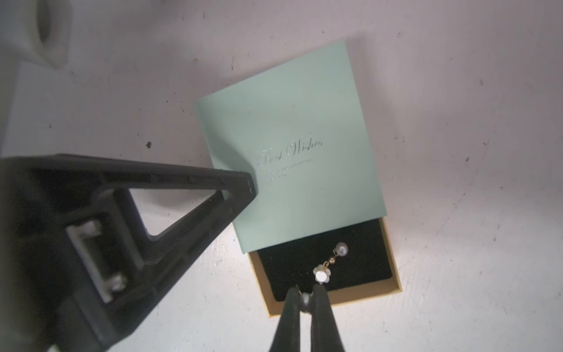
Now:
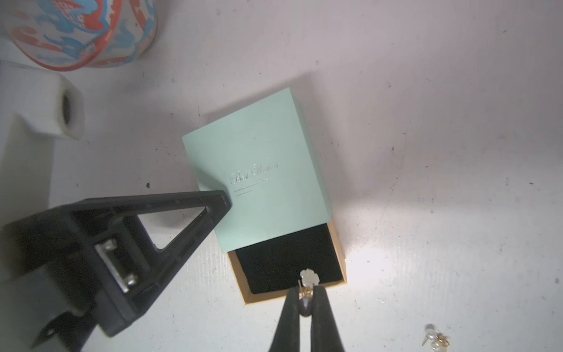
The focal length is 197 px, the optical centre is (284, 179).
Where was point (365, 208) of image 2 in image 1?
[419, 222]
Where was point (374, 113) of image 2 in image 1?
[456, 111]
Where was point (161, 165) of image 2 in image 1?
[170, 124]
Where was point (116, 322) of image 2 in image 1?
moved
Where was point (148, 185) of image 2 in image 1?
[149, 144]
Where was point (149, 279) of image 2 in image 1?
moved
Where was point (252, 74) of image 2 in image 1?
[313, 30]
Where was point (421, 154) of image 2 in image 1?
[499, 172]
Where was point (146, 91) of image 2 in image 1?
[164, 23]
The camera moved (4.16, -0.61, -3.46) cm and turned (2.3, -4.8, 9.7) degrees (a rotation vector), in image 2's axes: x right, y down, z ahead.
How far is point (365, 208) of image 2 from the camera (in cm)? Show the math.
In image 1: (419, 222)
Lens distortion: small
With the camera's turn undone = (419, 222) rotated by (-2.3, 4.8, -9.7) degrees = (453, 207)
Disparity in x = 453 - 365 = 88 px
Pixels from centre = 453 - 284 = 169 px
Depth = (focal length × move right - pixels from centre × move ahead) / disparity = (197 × 4.16 - 169 × (-3.46)) / 88 = (819.52 - (-584.74)) / 88 = 1404.26 / 88 = 16.0 cm
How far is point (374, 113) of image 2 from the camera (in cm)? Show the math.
In image 1: (456, 111)
Lens distortion: small
With the camera's turn undone = (456, 111) rotated by (-2.3, 4.8, -9.7) degrees = (469, 84)
Disparity in x = 469 - 374 = 95 px
Pixels from centre = 469 - 284 = 185 px
Depth = (focal length × move right - pixels from centre × move ahead) / disparity = (197 × 4.16 - 185 × (-3.46)) / 95 = (819.52 - (-640.1)) / 95 = 1459.62 / 95 = 15.4 cm
